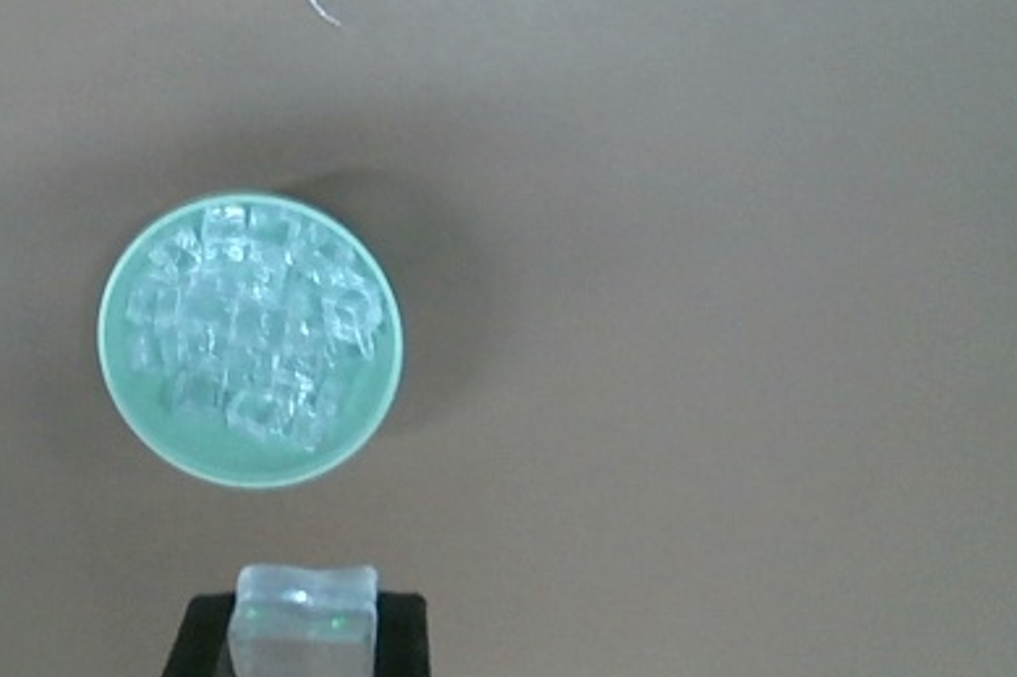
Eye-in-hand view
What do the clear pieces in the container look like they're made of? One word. Ice
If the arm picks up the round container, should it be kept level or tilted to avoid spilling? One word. Level
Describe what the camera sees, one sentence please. A round mint-green bowl filled with clear, ice-like chunks sits on a plain grey-brown surface, with a translucent block between dark gripper parts at the bottom edge.
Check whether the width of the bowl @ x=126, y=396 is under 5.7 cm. No.
